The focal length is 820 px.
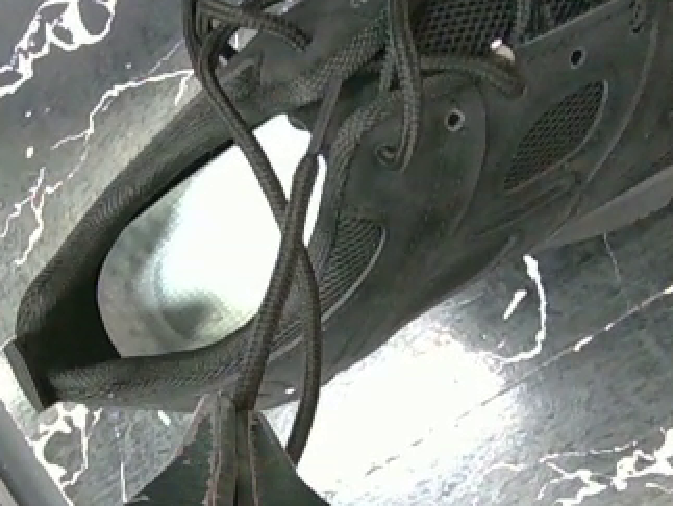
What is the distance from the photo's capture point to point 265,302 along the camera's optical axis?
15.5cm

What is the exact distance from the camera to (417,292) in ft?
0.703

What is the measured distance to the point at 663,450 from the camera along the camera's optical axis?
267 mm

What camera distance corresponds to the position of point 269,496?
0.317 ft

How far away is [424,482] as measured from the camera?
289 millimetres

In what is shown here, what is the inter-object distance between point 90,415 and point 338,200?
19.3 cm

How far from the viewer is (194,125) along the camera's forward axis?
0.666 feet

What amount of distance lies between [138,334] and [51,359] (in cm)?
5.4

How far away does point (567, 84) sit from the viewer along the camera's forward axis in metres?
0.186

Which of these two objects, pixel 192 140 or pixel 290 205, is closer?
pixel 290 205

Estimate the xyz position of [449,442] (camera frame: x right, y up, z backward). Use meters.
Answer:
(0.039, -0.066, -0.286)

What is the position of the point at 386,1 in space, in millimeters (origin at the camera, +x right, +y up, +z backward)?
(10, 53, -178)

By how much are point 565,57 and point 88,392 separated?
13.4cm

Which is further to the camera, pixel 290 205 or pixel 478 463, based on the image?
pixel 478 463

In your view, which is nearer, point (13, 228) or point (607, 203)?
point (607, 203)

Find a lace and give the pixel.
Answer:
(290, 265)

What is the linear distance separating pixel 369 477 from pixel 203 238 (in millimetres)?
112

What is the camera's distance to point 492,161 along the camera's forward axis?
7.37 inches
